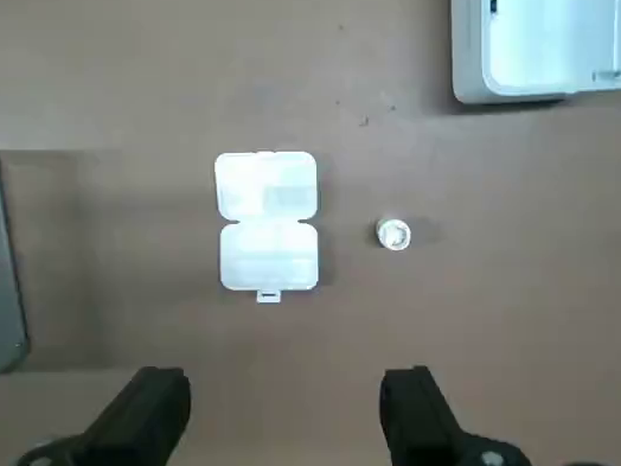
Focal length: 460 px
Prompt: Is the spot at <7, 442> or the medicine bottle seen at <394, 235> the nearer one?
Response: The medicine bottle seen at <394, 235>

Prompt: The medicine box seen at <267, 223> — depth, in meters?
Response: About 0.516 m

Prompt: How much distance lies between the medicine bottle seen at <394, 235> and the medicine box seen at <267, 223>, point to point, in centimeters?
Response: About 14.1 cm

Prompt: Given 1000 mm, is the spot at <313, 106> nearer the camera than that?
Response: Yes

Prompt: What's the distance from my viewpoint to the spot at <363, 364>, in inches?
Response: About 21.9 in

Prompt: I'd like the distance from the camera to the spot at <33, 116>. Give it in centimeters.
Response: About 51.7 cm

